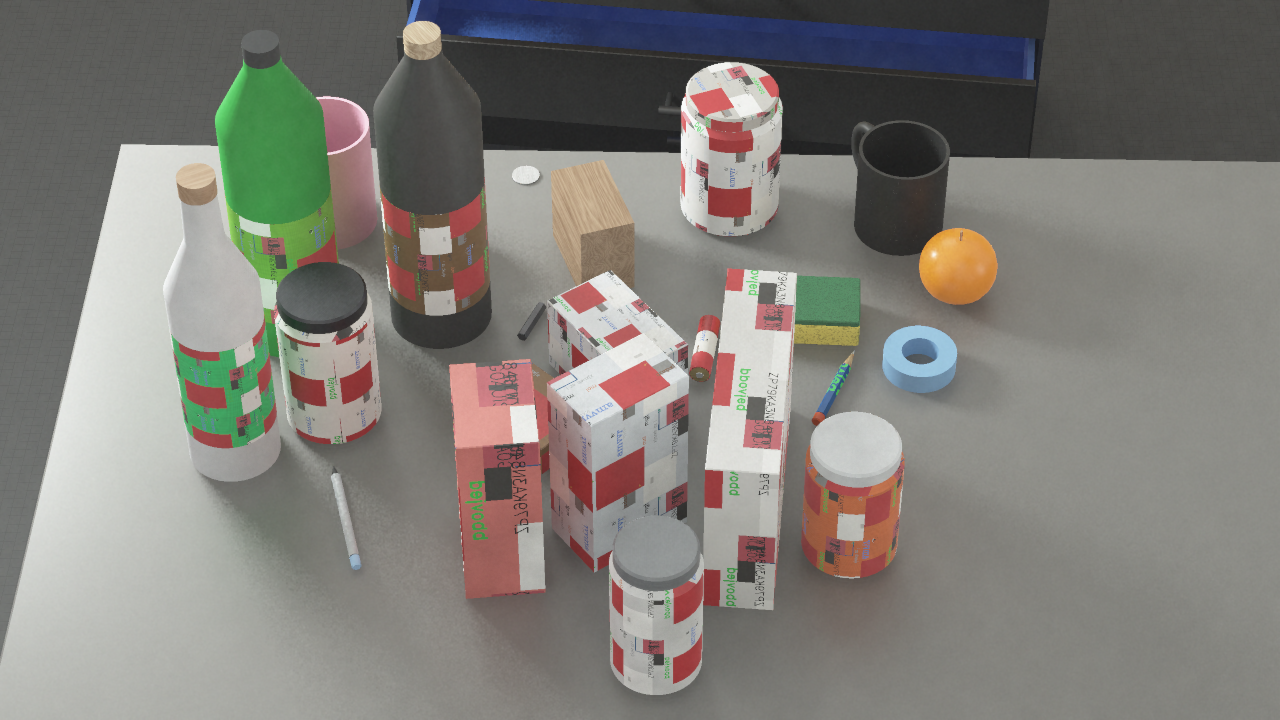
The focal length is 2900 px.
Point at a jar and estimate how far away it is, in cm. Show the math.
Location: (656, 605)
Opposite edges: (609, 605), (702, 605)
Apparent size = 702 - 609 = 93 px
True size: about 7.0 cm
Distance = focal length * true size / apparent size = 2900 * 7.0 / 93 = 218.3 cm
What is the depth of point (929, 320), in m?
2.524
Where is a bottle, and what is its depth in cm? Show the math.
Location: (433, 196)
Opposite edges: (380, 188), (484, 180)
Apparent size = sqrt((484 - 380)^2 + (188 - 180)^2) = 104 px
True size: about 8.7 cm
Distance = focal length * true size / apparent size = 2900 * 8.7 / 104 = 242.6 cm
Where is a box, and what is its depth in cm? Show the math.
Location: (748, 439)
Opposite edges: (733, 606), (762, 271)
Apparent size = sqrt((762 - 733)^2 + (606 - 271)^2) = 336 px
True size: about 27.0 cm
Distance = focal length * true size / apparent size = 2900 * 27.0 / 336 = 233.0 cm
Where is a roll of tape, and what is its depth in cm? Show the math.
Location: (919, 373)
Opposite edges: (883, 359), (956, 359)
Apparent size = 956 - 883 = 73 px
True size: about 6.2 cm
Distance = focal length * true size / apparent size = 2900 * 6.2 / 73 = 246.3 cm
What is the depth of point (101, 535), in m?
2.349
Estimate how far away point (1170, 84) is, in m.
3.754
